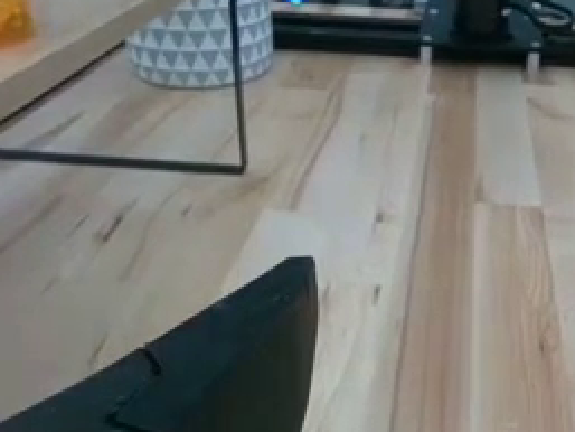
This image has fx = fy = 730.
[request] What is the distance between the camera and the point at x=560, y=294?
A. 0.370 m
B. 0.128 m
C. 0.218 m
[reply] A.
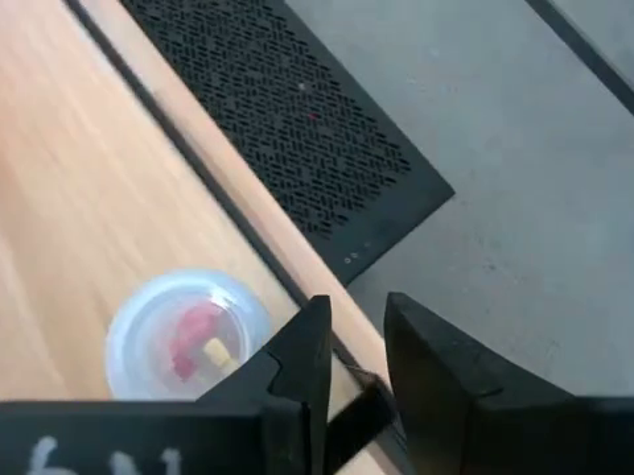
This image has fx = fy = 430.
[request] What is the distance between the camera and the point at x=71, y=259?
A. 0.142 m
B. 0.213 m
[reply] A.
